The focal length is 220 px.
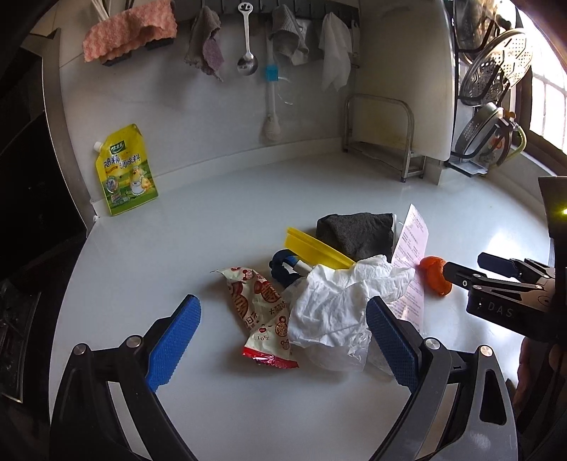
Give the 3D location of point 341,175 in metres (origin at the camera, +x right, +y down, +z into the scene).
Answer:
(0.118, -0.128, 0.424)

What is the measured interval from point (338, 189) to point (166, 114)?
381 mm

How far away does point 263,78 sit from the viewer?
15.01 inches

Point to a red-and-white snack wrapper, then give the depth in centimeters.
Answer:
[259, 312], 18.0 centimeters

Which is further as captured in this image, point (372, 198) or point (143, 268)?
point (372, 198)

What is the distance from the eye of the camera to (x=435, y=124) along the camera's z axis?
0.920 ft

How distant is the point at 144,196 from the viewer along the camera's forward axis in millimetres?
393

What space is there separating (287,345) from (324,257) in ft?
0.25

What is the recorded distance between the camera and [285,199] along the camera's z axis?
358mm

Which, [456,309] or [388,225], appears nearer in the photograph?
[456,309]

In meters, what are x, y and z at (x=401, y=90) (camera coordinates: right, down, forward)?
(0.238, -0.296, 0.317)

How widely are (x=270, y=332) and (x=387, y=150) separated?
0.47 metres

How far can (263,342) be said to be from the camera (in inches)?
5.79

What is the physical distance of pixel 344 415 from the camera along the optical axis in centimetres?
11.6

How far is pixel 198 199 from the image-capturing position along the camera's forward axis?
386 mm

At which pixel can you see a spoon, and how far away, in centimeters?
(248, 56), 30.6 centimeters

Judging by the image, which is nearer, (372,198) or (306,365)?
(306,365)

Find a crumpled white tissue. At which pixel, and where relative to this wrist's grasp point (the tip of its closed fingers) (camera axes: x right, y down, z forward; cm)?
[337,305], offset (3.7, 1.2, 1.3)

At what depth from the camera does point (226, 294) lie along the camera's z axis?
0.706 ft

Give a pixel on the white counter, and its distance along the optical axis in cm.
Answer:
(220, 199), 37.8 cm

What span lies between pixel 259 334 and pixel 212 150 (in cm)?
41.6

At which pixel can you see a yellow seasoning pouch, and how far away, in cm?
[126, 174], 35.9 cm
